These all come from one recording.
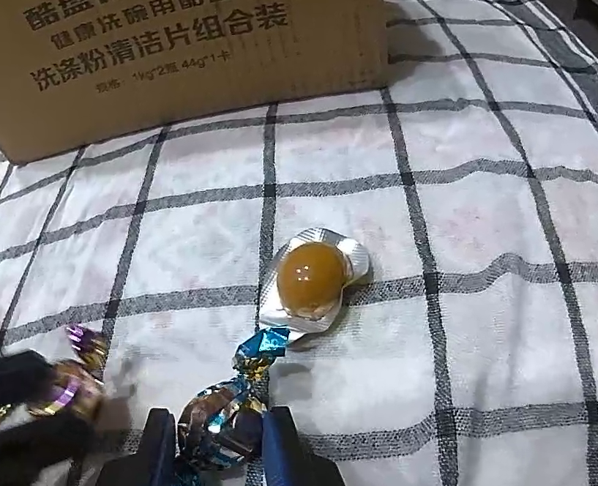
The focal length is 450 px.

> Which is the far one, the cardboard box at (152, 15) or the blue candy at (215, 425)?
The cardboard box
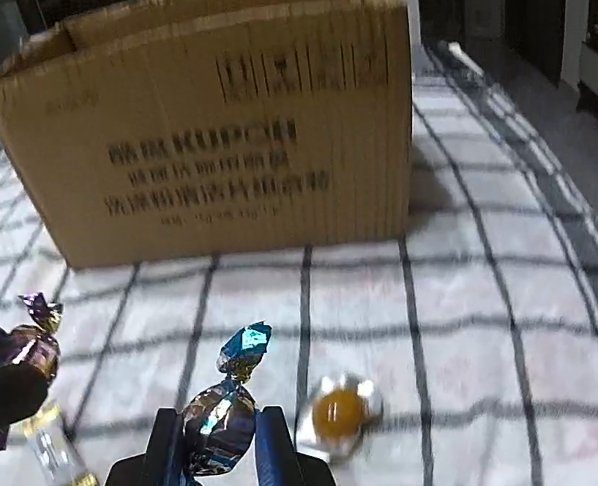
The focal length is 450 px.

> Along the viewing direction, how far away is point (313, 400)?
20.4 centimeters
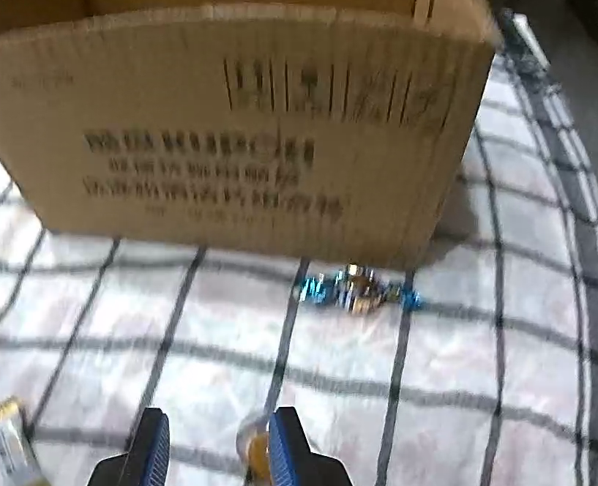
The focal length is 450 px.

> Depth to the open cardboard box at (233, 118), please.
17.3 centimeters
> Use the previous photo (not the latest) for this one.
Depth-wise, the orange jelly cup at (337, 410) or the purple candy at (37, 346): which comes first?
The purple candy
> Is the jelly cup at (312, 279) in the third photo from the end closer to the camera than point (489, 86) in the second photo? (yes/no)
Yes
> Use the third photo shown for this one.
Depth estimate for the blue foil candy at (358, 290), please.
23.6 centimeters
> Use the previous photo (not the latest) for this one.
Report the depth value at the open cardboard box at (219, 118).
22.3 centimeters
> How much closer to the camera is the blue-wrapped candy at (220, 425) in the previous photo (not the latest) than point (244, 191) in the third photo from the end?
8.4 centimeters
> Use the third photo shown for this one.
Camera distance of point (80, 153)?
19.7 centimeters
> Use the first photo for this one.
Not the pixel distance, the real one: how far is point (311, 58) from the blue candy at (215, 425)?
17.8 centimeters
